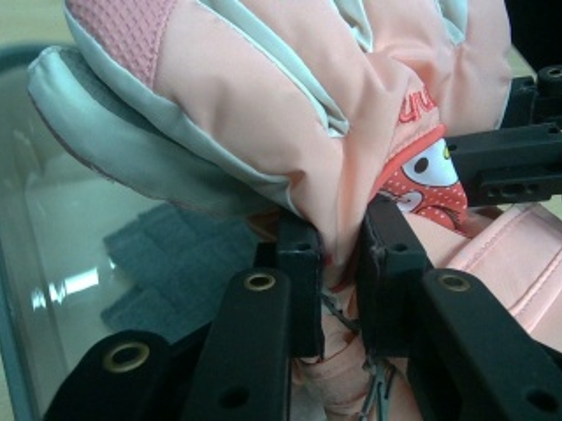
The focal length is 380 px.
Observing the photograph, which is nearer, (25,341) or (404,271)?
(404,271)

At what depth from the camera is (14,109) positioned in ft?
0.688

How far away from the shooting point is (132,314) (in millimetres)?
225

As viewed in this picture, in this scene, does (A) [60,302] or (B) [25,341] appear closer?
(B) [25,341]

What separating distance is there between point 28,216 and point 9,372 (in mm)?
127

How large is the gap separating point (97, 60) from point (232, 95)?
0.024 metres

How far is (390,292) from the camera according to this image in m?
0.074

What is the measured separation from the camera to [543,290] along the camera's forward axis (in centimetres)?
8.8

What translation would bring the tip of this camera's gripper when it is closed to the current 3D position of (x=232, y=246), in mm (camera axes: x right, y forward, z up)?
(-47, 147, -17)

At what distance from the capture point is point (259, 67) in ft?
0.238

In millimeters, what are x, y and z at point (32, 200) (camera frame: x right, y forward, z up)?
(-151, 239, 6)

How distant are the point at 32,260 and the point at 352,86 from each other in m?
0.215

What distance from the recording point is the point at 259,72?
7.2 centimetres

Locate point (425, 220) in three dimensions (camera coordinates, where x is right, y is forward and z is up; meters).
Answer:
(0.040, 0.102, -0.003)

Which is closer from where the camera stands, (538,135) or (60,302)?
(538,135)

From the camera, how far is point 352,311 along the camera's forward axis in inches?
3.73

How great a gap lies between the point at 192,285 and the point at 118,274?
4.4cm

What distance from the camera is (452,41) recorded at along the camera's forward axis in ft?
0.320

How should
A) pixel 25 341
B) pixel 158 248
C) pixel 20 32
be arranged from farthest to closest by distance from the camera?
pixel 20 32, pixel 158 248, pixel 25 341

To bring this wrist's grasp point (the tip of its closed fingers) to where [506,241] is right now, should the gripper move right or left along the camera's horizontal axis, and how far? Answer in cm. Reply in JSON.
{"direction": "right", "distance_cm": 4.3}

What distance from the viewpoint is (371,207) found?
9.2 cm

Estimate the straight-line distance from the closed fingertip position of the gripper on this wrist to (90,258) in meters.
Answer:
0.178

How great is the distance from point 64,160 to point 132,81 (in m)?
0.224

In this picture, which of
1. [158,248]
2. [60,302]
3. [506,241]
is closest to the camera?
[506,241]

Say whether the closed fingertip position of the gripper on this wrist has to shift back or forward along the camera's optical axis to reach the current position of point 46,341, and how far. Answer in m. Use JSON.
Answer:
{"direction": "forward", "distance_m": 0.092}

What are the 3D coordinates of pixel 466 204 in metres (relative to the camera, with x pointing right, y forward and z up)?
(0.050, 0.100, 0.002)

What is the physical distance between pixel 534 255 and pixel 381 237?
4.6cm
